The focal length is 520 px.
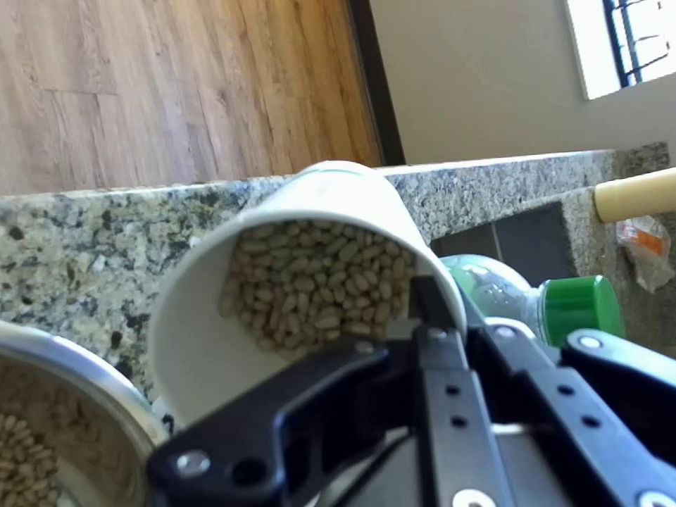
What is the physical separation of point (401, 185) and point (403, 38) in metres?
1.717

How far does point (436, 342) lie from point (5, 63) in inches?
52.24

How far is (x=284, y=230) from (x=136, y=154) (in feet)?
4.123

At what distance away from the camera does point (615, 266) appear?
1.324m

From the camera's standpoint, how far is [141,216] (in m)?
0.350

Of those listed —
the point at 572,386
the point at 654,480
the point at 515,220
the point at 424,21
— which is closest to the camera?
the point at 654,480

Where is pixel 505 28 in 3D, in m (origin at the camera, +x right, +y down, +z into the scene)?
(0.601, -0.810, 1.860)

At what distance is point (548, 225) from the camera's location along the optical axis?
3.483 ft

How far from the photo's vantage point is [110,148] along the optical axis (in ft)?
4.185

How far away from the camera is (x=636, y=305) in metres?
1.419

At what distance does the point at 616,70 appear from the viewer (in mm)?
1796

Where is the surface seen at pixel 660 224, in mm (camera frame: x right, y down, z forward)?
(922, -83, 1474)

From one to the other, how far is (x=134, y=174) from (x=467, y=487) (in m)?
1.369

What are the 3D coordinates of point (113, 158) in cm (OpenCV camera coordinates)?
(-55.2, -23.3, 127.7)

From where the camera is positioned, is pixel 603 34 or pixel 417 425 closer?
pixel 417 425

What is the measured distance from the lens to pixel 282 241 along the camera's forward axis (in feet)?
0.638

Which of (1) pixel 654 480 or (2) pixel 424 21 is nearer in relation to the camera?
(1) pixel 654 480

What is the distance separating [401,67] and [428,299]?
2.122m

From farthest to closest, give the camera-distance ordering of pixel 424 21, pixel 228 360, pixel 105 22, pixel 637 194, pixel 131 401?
pixel 424 21 → pixel 105 22 → pixel 637 194 → pixel 131 401 → pixel 228 360

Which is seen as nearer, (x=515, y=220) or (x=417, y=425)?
(x=417, y=425)

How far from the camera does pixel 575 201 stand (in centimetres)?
113.9

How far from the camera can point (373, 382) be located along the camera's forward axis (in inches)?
4.68

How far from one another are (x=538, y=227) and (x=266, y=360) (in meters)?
0.935
